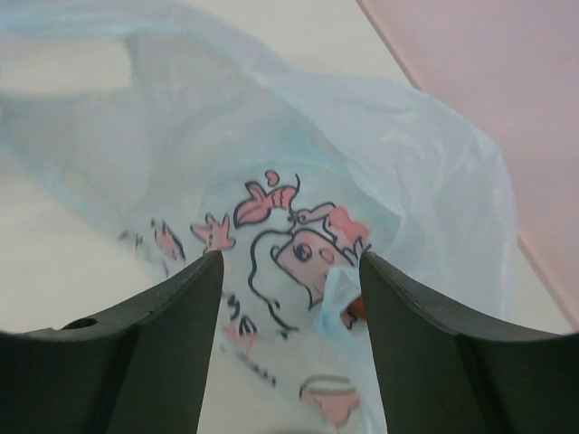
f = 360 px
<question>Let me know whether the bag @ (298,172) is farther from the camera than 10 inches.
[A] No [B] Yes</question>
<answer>B</answer>
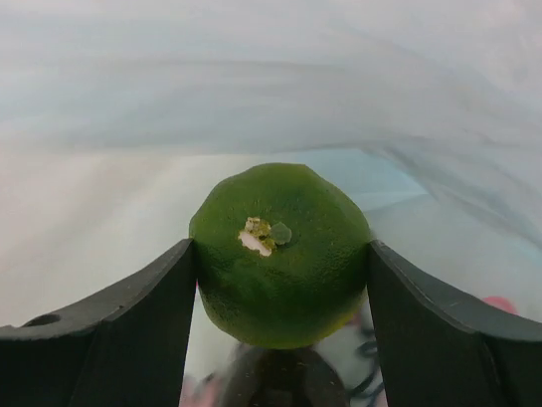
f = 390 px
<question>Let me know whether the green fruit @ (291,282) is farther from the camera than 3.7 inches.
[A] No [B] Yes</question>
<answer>B</answer>
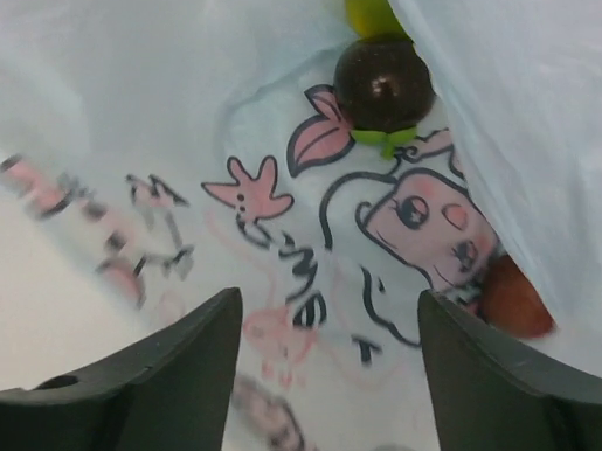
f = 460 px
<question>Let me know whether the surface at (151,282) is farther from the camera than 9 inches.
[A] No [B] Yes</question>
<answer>B</answer>
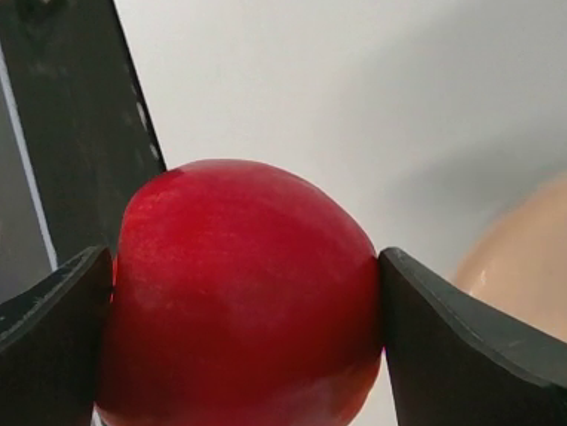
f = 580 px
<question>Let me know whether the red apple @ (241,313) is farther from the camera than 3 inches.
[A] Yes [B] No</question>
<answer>A</answer>
